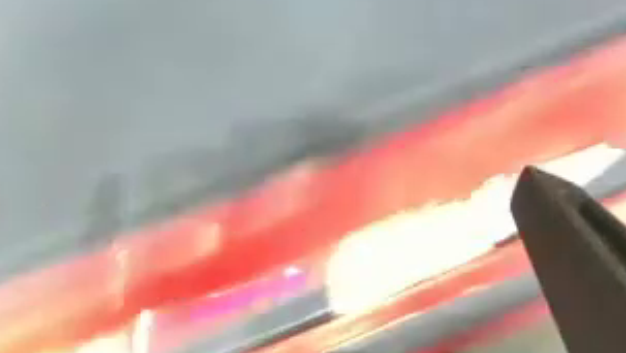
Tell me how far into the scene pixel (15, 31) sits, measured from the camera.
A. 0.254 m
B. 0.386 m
A
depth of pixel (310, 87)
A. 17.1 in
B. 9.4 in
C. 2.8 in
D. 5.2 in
B
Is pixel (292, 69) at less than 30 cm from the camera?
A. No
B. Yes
B
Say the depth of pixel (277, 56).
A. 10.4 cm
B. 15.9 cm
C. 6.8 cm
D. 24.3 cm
D
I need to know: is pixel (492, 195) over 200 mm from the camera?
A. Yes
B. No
A
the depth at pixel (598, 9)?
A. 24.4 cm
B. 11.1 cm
A
